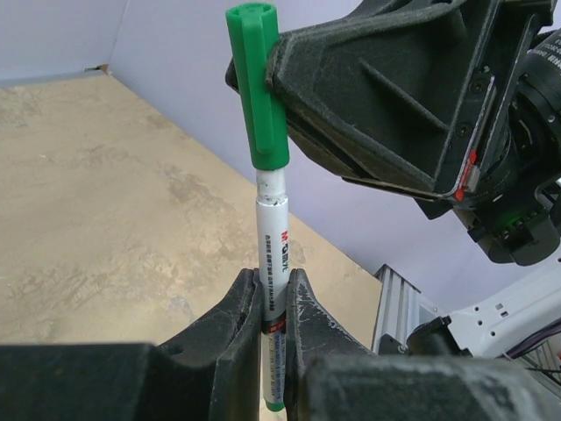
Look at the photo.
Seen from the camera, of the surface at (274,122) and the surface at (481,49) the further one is the surface at (481,49).
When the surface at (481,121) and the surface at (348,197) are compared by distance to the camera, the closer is the surface at (481,121).
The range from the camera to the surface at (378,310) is 68.9 centimeters.
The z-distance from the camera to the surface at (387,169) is 13.0 centimeters.
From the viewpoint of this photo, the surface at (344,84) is 11.3 centimeters away.
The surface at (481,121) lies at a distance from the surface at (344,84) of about 6.3 centimeters.
